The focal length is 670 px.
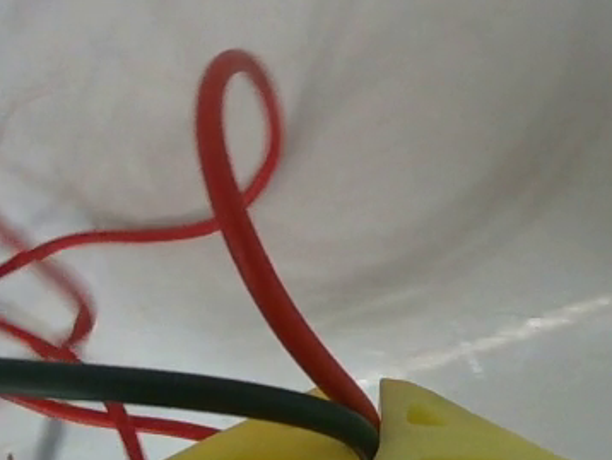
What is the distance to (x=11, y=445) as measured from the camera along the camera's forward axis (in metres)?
0.22

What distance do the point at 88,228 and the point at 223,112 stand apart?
0.174 feet

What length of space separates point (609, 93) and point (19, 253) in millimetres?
151

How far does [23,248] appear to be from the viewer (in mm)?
183

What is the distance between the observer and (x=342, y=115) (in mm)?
127

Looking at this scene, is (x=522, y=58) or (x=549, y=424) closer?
(x=522, y=58)

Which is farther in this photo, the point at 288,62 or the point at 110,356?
the point at 110,356

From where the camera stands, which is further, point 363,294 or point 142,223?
point 142,223

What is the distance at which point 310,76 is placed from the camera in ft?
0.42

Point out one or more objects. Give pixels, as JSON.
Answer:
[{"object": "black cable", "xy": [72, 375]}]

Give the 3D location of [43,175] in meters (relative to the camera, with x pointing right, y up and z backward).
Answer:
(-0.064, 0.014, -0.169)

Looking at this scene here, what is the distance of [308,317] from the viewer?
0.15 m

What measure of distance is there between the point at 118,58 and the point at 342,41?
2.09 inches

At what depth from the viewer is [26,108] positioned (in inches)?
6.45

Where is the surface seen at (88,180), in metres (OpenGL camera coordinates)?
(-0.051, 0.012, -0.163)

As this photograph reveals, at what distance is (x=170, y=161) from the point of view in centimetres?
15.0

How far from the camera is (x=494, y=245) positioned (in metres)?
0.12

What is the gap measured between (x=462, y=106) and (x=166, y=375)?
0.240ft
